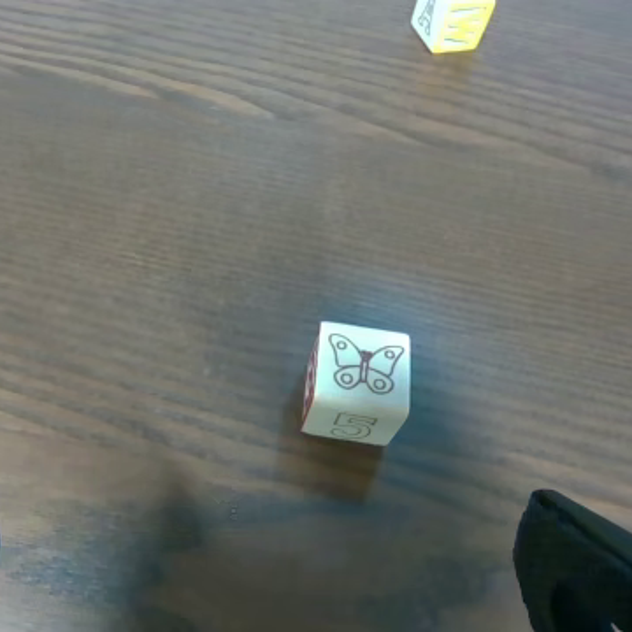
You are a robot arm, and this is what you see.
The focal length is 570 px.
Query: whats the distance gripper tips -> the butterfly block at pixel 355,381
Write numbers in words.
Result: Nine centimetres
